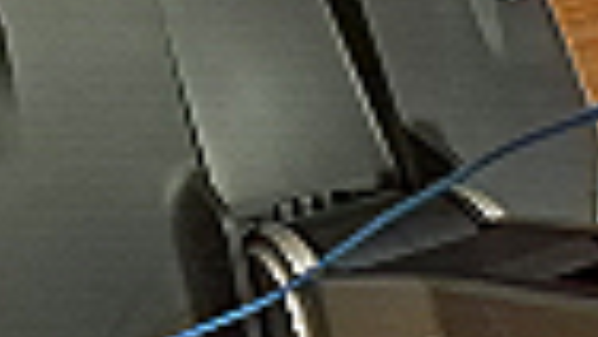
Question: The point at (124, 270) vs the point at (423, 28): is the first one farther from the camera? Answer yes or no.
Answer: no

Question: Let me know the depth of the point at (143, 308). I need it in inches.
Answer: about 15.5 in

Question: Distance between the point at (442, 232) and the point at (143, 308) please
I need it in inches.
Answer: about 8.0 in

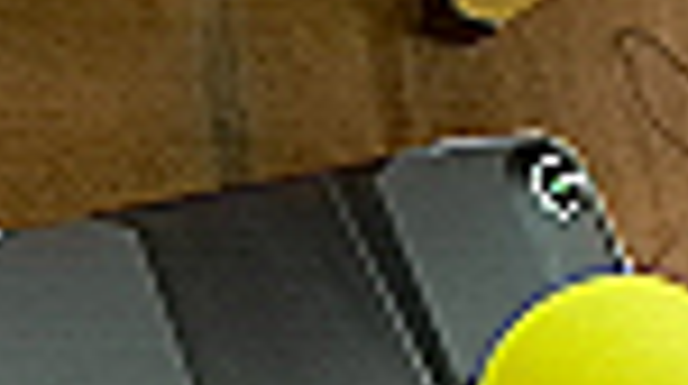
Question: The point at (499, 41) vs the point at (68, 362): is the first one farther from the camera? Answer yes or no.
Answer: yes

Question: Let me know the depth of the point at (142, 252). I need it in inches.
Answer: about 20.7 in

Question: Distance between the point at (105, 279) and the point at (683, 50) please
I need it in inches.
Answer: about 44.2 in

